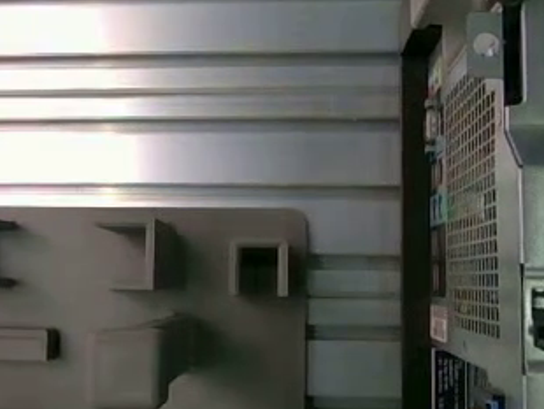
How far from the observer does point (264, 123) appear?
401mm

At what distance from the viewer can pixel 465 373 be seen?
0.365 meters

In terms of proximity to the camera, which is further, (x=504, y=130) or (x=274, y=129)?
(x=274, y=129)

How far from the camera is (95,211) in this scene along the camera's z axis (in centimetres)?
39.6

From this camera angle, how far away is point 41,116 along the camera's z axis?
16.12 inches

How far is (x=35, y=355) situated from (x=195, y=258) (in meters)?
0.105

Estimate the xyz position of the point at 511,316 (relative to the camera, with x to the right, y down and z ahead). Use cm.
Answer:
(7.9, 3.7, 23.4)

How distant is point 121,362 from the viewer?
0.250 meters

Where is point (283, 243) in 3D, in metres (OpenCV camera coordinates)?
(0.005, 0.020, 0.353)

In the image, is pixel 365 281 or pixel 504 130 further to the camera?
pixel 365 281

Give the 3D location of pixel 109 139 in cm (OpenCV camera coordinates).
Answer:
(-9.6, -3.8, 40.6)

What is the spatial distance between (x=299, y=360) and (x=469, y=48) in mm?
201

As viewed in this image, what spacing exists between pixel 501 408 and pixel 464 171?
0.351 ft

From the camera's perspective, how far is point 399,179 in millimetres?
395

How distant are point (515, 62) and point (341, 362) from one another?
0.200 m

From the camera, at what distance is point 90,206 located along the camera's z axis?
0.404 metres

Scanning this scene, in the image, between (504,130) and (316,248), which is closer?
(504,130)

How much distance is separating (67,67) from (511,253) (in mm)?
285

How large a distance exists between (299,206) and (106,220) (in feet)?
0.363

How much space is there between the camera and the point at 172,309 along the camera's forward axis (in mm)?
387

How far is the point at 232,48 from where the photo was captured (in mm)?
406
